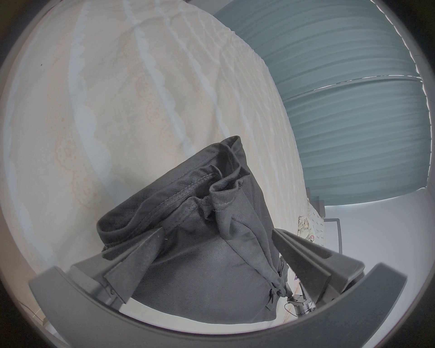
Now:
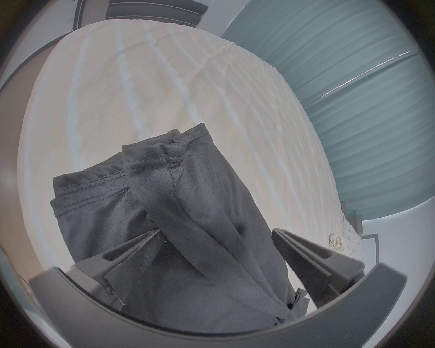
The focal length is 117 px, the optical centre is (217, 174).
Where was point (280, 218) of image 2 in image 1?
[271, 207]
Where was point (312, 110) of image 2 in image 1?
[288, 105]
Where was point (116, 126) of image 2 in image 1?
[157, 135]
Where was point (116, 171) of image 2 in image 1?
[174, 192]
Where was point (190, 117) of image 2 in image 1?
[219, 124]
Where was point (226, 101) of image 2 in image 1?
[240, 105]
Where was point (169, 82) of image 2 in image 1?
[196, 79]
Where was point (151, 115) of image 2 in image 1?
[189, 122]
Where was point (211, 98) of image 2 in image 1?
[230, 102]
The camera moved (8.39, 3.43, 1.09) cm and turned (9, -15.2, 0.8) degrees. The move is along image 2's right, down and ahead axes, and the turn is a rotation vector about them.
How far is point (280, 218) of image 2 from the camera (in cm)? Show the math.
In image 1: (271, 207)
Lens distortion: too large to triangulate
Estimated depth ≈ 20.1 cm
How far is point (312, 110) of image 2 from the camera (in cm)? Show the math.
In image 1: (288, 105)
Lens distortion: too large to triangulate
Estimated depth ≈ 98.0 cm
